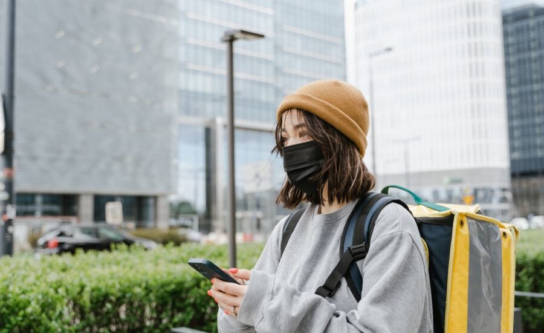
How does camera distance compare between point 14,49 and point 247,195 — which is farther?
point 247,195

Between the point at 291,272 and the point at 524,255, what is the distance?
6059 mm

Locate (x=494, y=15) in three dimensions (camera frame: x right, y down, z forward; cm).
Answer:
(2710, -1840, 6350)

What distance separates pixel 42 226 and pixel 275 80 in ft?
90.2

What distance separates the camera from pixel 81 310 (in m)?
4.27

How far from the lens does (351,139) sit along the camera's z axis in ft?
5.19

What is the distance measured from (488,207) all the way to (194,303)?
222 feet

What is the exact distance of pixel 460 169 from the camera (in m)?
67.1

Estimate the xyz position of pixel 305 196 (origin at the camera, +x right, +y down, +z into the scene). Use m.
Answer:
(0.12, 0.10, 1.80)

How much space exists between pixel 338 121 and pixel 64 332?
318cm

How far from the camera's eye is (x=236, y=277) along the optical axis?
1.52m

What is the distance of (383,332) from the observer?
4.11ft

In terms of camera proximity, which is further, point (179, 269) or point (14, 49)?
point (14, 49)

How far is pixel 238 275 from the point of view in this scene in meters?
1.51

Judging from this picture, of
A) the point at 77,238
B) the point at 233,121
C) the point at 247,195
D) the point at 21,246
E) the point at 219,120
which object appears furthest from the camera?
the point at 219,120

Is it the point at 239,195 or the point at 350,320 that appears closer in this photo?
the point at 350,320

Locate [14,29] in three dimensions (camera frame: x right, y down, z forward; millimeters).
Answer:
(-5227, -2782, 10578)

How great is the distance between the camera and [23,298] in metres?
3.65

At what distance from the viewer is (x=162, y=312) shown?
4.63 metres

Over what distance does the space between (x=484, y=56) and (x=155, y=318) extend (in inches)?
2741

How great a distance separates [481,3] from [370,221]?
221ft

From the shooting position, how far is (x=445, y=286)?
1.47 m

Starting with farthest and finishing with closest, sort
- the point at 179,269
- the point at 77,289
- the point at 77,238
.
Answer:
1. the point at 77,238
2. the point at 179,269
3. the point at 77,289
